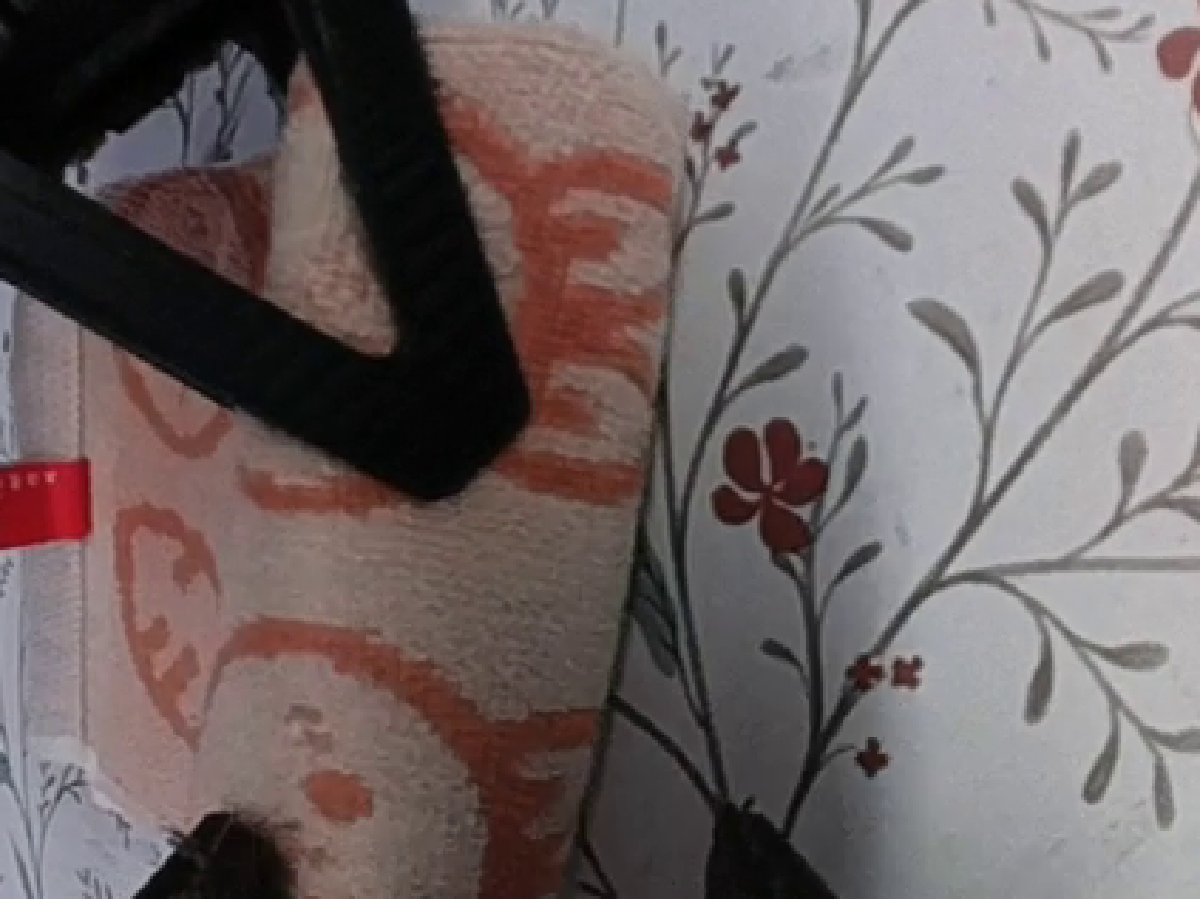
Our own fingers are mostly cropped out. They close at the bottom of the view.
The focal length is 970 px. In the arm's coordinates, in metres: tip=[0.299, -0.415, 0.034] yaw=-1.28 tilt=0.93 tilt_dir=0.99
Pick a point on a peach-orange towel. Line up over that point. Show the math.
Peach-orange towel: pixel (310, 653)
Spot straight below the gripper: (485, 861)
Gap right in the image ≈ -0.008 m
Gap up in the image ≈ 0.023 m
Image right, in the arm's axes = (cos(yaw), sin(yaw)) = (cos(-1.28), sin(-1.28)) = (0.287, -0.958)
Image up, in the arm's axes = (-sin(yaw), cos(yaw)) = (0.958, 0.287)
Move = gap right × image right + gap up × image up = -0.008 × (0.287, -0.958) + 0.023 × (0.958, 0.287) = (0.020, 0.014) m
New position = tip + move = (0.299, -0.415) + (0.020, 0.014) = (0.319, -0.401) m
Distance to move = √(0.020² + 0.014²) = 0.024 m
Lined up before moving (within 0.02 m)? 0.024 ≥ 0.02, so no
